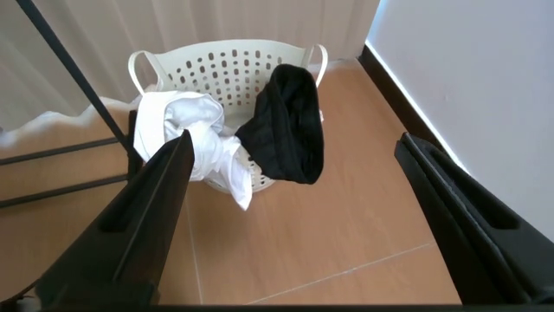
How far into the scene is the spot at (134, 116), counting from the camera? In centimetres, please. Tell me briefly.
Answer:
Approximately 104.4 cm.
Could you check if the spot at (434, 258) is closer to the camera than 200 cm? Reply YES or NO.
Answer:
YES
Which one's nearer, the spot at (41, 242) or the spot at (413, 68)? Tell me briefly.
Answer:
The spot at (41, 242) is in front.
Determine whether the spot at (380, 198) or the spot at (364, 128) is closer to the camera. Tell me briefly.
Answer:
The spot at (380, 198), I think.
